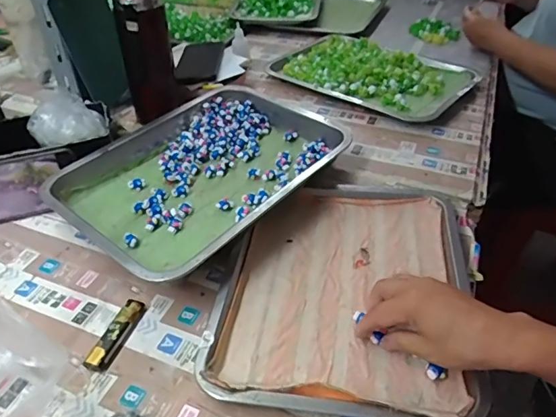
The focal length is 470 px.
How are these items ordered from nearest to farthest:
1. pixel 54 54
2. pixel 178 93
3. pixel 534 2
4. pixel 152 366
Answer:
1. pixel 152 366
2. pixel 54 54
3. pixel 178 93
4. pixel 534 2

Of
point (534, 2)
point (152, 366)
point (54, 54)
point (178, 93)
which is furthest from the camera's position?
point (534, 2)

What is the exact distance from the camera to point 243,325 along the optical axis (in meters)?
0.484

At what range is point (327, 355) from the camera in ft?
1.513

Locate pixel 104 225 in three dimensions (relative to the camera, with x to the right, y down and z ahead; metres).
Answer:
(-0.211, 0.020, 0.579)

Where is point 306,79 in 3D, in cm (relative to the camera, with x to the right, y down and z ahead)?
(4.9, -22.3, 80.2)

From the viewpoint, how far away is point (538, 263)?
131.8 centimetres

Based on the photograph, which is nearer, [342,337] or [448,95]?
[342,337]

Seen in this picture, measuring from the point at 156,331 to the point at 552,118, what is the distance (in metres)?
0.768

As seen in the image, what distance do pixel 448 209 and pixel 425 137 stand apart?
148 mm

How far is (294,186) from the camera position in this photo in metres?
0.573

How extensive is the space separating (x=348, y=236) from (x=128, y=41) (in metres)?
0.402

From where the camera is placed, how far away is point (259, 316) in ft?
1.616

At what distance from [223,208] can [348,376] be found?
25.4cm

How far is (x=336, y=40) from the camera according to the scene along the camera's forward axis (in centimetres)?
90.1

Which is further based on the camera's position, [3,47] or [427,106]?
[3,47]

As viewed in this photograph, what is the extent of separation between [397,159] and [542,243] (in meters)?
0.849

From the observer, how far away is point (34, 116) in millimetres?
607

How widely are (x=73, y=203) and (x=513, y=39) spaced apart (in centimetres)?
74.5

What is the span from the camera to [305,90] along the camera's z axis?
79.3cm

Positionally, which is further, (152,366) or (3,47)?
(3,47)

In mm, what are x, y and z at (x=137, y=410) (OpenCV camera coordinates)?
(-124, 178, 426)

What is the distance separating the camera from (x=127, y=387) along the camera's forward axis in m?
0.443
